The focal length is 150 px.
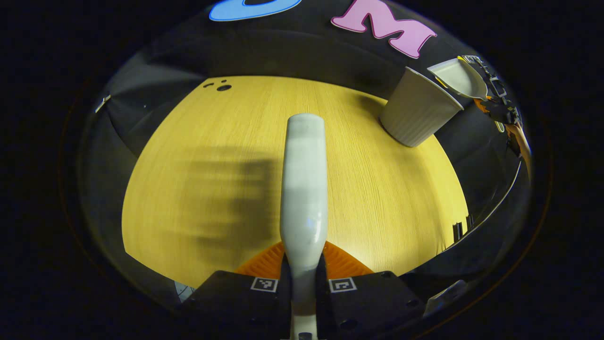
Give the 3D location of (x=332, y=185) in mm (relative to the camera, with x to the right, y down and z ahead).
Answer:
(59, 27, 282)

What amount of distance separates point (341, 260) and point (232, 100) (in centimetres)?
47.3

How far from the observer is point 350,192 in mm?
281

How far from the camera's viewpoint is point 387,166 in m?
0.337

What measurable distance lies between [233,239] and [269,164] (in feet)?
0.541

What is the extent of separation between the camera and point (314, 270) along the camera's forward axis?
89mm

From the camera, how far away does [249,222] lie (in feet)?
0.715

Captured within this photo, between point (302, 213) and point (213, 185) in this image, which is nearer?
point (302, 213)

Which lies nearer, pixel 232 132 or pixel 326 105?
pixel 232 132

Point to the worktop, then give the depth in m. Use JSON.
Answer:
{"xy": [391, 203], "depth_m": 0.287}

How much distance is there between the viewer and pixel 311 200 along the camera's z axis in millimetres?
103

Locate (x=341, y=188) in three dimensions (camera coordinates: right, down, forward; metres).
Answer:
(0.076, 0.033, 0.283)

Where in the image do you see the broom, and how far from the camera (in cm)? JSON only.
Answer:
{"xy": [304, 189], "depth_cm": 10.5}

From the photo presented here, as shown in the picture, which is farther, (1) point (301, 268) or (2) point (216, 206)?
(2) point (216, 206)

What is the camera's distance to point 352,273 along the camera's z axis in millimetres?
77

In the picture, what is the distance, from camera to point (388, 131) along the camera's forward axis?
41.0 centimetres

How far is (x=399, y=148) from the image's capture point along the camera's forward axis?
384 millimetres

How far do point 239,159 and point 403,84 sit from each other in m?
0.484

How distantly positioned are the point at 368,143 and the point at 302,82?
357mm
